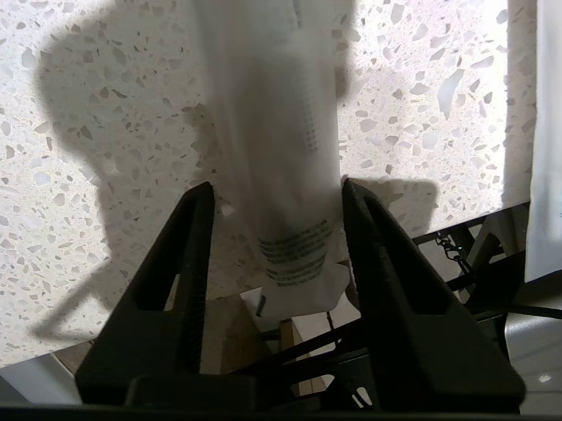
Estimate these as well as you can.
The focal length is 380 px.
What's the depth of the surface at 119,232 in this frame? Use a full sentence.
The estimated depth of the surface at 119,232 from the camera is 13.0cm.
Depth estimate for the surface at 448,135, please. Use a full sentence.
Along the camera's viewing axis, the surface at 448,135 is 12.2cm out.
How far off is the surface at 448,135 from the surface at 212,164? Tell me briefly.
Straight-line distance, the surface at 212,164 to the surface at 448,135: 7.4cm.
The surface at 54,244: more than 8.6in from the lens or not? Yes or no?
No.
